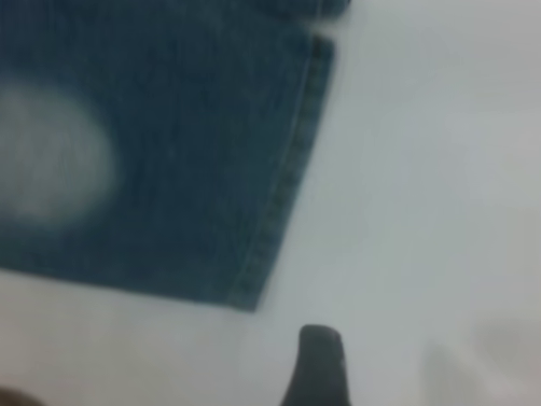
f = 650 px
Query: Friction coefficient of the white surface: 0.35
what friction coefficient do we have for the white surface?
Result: 0.35
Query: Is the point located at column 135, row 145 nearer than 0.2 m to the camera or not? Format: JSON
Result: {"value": false}
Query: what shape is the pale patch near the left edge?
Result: roughly round
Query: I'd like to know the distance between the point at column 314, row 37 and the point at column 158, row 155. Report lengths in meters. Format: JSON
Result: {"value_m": 0.132}
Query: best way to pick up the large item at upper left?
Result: pinch an edge and lift gently
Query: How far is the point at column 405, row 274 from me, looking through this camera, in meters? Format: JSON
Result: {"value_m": 0.399}
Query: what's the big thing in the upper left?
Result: It's a dark blue piece of denim with a stitched edge.
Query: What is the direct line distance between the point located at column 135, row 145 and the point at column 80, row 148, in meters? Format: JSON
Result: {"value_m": 0.041}
